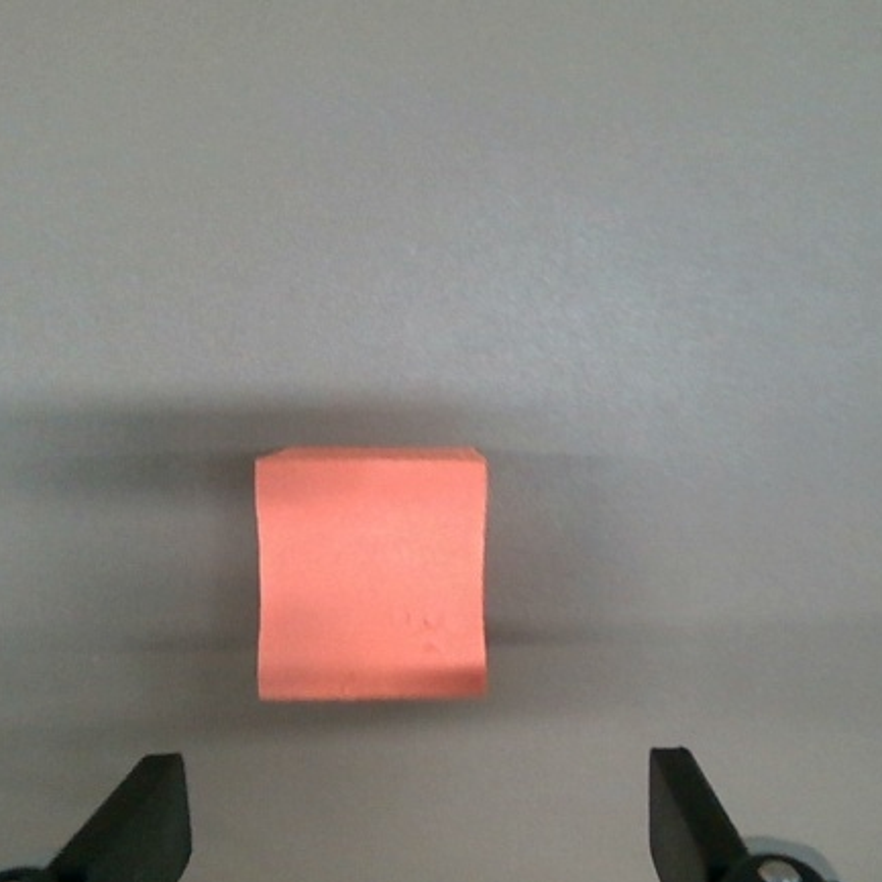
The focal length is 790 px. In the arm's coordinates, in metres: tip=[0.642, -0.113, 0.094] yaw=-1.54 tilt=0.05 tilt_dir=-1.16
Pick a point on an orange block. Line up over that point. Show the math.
Orange block: at (371, 530)
Going straight down, the gripper lands at: (422, 689)
Gap right in the image ≈ -0.013 m
Gap up in the image ≈ 0.044 m
Image right, in the arm's axes = (cos(yaw), sin(yaw)) = (cos(-1.54), sin(-1.54)) = (0.031, -1.000)
Image up, in the arm's axes = (-sin(yaw), cos(yaw)) = (1.000, 0.031)
Move = gap right × image right + gap up × image up = -0.013 × (0.031, -1.000) + 0.044 × (1.000, 0.031) = (0.044, 0.014) m
Goal = tip + move = (0.642, -0.113) + (0.044, 0.014) = (0.686, -0.099) m
Length of the move = √(0.044² + 0.014²) = 0.046 m
Lined up before moving (within 0.02 m)? 0.046 ≥ 0.02, so no
